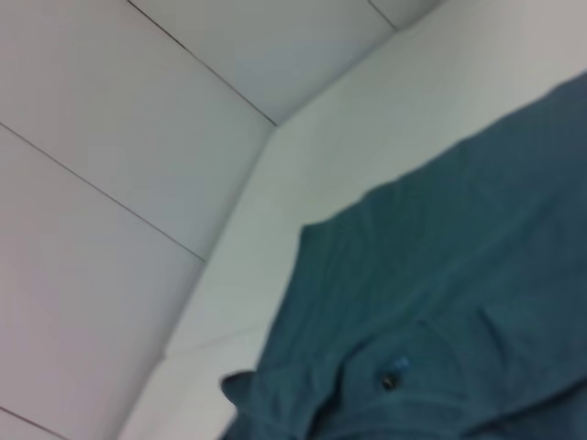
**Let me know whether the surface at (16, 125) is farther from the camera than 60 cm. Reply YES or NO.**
YES

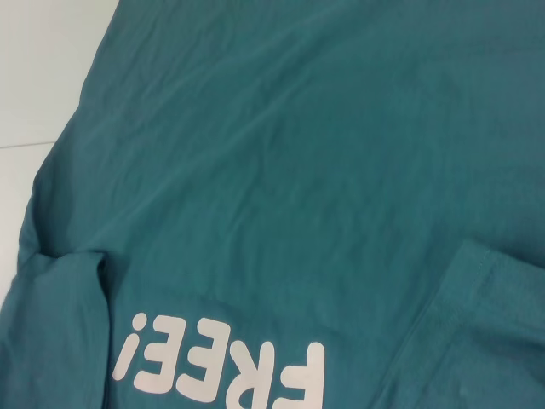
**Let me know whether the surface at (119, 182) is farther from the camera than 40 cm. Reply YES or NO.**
YES

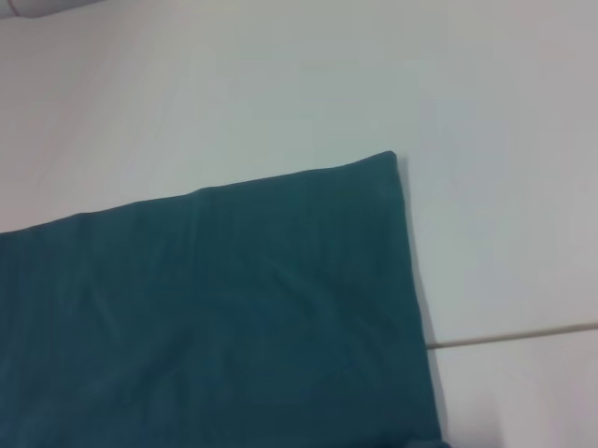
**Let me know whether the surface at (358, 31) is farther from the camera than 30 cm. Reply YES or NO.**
YES

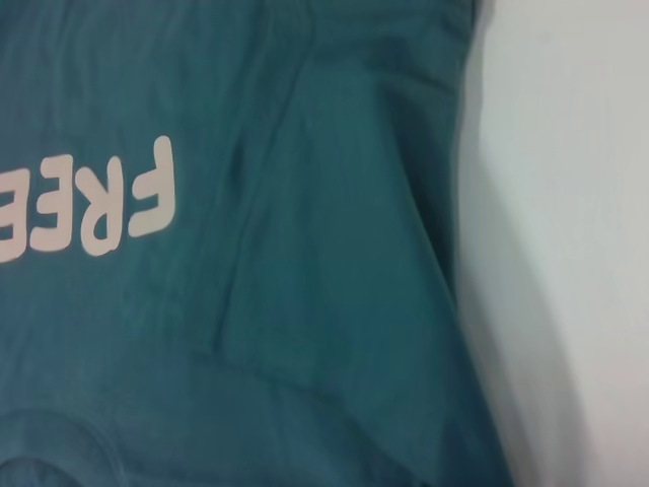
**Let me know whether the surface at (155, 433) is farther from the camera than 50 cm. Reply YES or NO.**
NO

